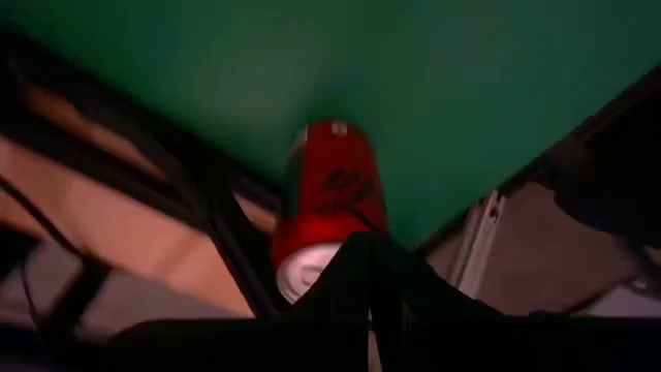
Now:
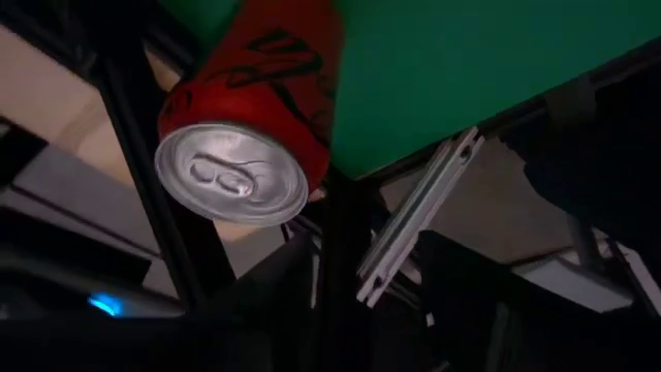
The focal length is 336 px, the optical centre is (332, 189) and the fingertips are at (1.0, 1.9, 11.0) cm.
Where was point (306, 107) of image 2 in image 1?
[374, 220]
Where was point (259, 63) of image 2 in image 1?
[336, 197]
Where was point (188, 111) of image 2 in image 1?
[295, 240]
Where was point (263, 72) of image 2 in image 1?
[340, 203]
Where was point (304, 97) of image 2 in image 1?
[367, 212]
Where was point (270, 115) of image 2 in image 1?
[349, 231]
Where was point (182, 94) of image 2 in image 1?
[288, 230]
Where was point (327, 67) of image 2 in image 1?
[376, 183]
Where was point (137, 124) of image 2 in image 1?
[240, 252]
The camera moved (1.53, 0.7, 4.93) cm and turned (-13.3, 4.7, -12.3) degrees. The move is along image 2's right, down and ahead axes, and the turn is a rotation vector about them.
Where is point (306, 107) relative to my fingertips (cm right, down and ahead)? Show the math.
Match in image 1: (374, 220)
Lens distortion: small
Without the rotation = (374, 220) rotated by (13.3, -4.7, 12.3) degrees = (347, 148)
Parallax in x = 347 - 306 = 41 px
Pixels from centre = 347 - 332 = 15 px
Depth = (focal length × move right - pixels from centre × move ahead) / parallax = (336 × 1.53 - 15 × 4.93) / 41 = (514.08 - 73.95) / 41 = 440.13 / 41 = 10.7 cm
Right of the camera = (x - centre x) × depth / focal length = (306 - 332) × 10.7 / 336 = -0.8 cm
Down from the camera = (y - centre y) × depth / focal length = (107 - 189) × 10.7 / 336 = -2.6 cm
From the fingertips = (right, down, depth) - fingertips = (-0.8, -2.6, 10.7) - (1.0, 1.9, 11.0) = (-1.8, -4.5, -0.3) cm
Between the fingers? no
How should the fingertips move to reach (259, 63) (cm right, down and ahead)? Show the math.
Match in image 1: (336, 197)
Lens distortion: small
Without the rotation = (336, 197) rotated by (13.3, -4.7, 12.3) degrees = (315, 116)
Parallax in x = 315 - 259 = 56 px
Pixels from centre = 315 - 332 = -17 px
Depth = (focal length × move right - pixels from centre × move ahead) / parallax = (336 × 1.53 - (-17) × 4.93) / 56 = (514.08 - (-83.81)) / 56 = 597.89 / 56 = 10.7 cm
Right of the camera = (x - centre x) × depth / focal length = (259 - 332) × 10.7 / 336 = -2.3 cm
Down from the camera = (y - centre y) × depth / focal length = (63 - 189) × 10.7 / 336 = -4.0 cm
From the fingertips = (right, down, depth) - fingertips = (-2.3, -4.0, 10.7) - (1.0, 1.9, 11.0) = (-3.3, -5.9, -0.3) cm
Between the fingers? no
